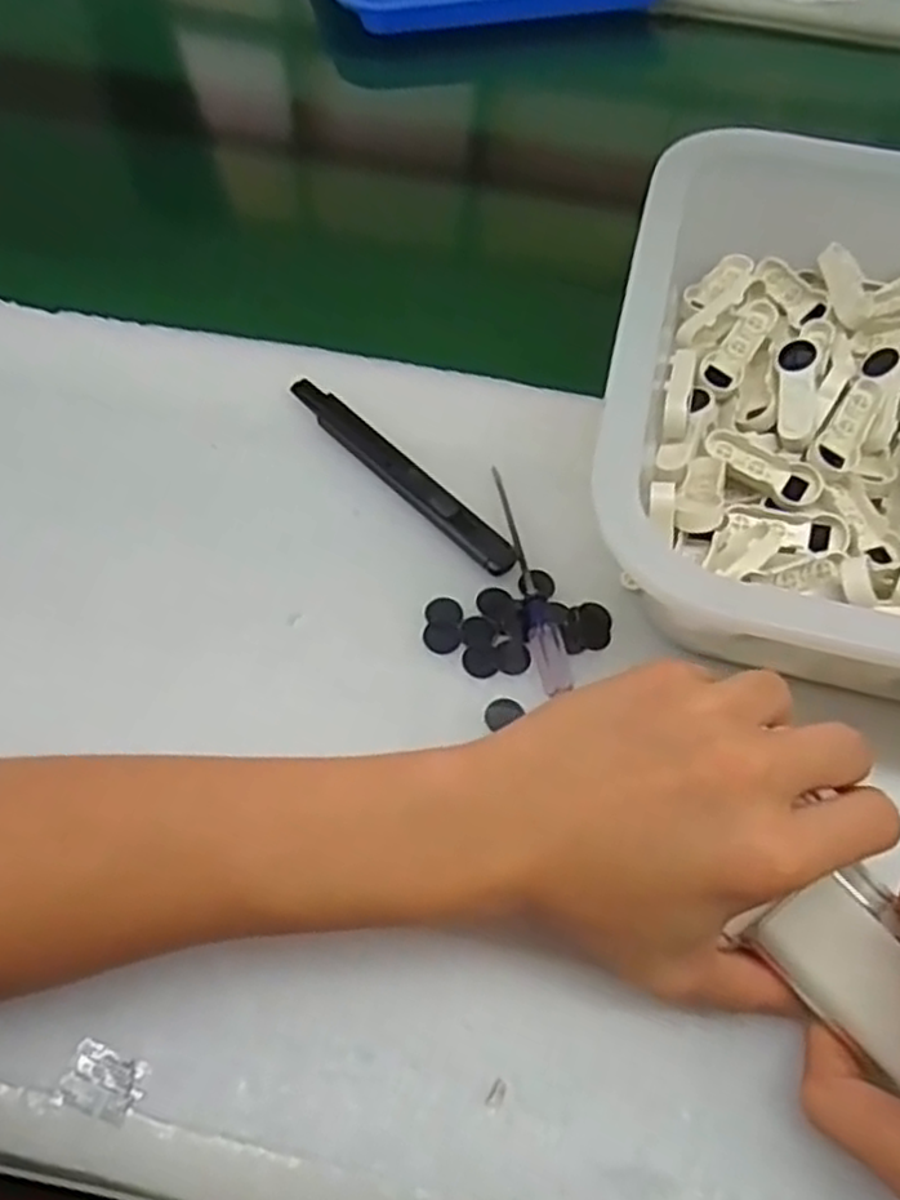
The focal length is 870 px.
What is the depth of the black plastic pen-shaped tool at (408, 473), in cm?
38.7
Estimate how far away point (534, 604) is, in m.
0.36
